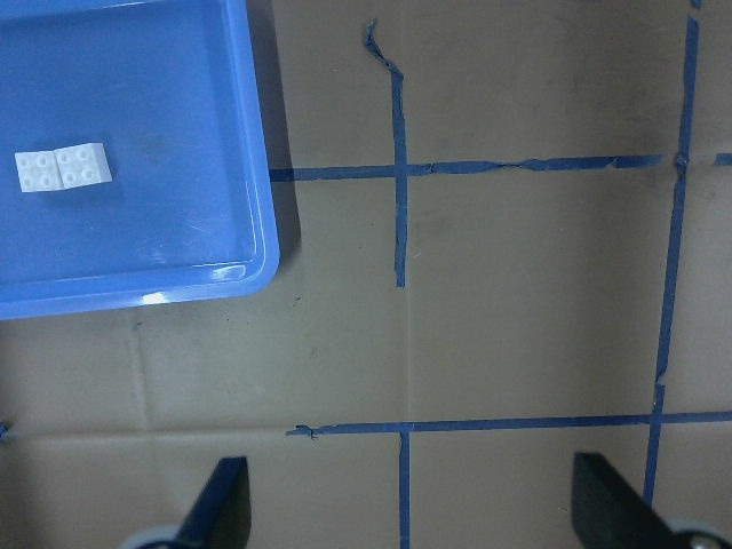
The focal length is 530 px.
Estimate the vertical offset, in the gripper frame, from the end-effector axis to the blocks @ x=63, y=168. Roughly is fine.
5 inches up

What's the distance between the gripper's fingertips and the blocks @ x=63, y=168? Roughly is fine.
16 inches

